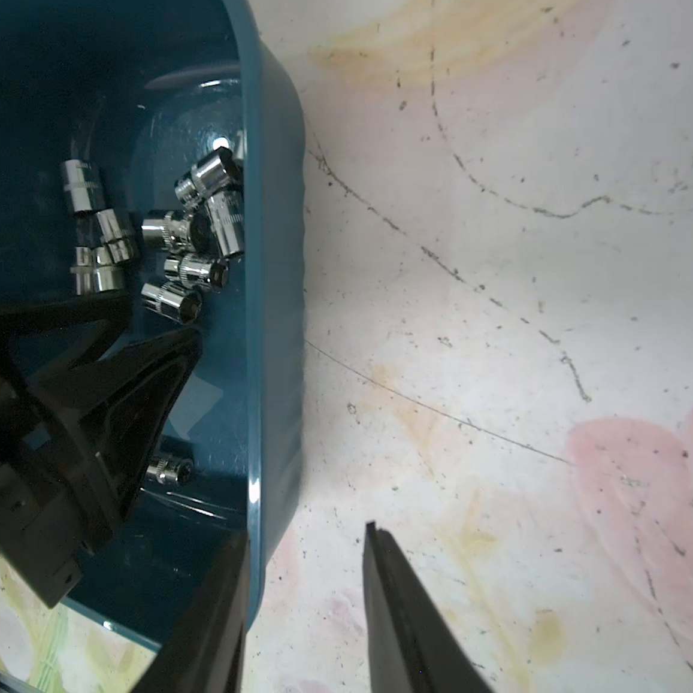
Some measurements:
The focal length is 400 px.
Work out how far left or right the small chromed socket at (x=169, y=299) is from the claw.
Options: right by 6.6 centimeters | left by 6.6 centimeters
left by 6.6 centimeters
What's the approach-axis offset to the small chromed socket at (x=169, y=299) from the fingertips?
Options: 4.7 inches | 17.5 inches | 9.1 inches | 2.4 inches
4.7 inches
